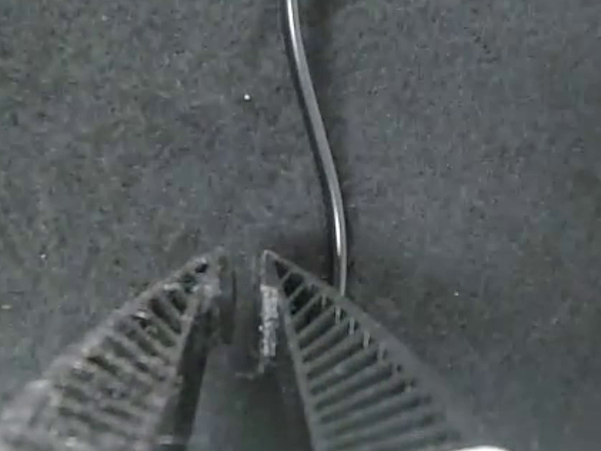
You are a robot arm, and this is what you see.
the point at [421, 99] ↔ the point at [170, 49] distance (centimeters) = 6
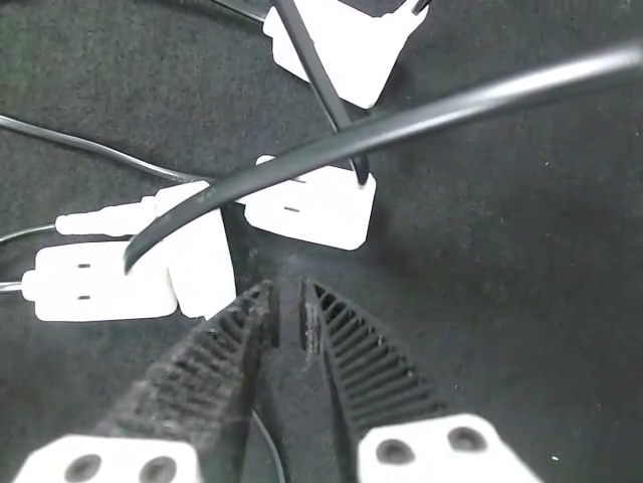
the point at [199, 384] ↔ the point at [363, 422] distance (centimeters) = 3
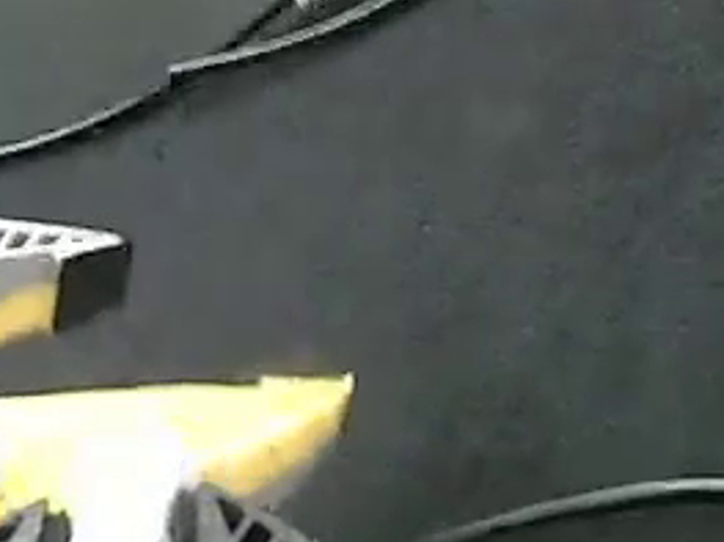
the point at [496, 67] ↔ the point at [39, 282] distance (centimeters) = 13
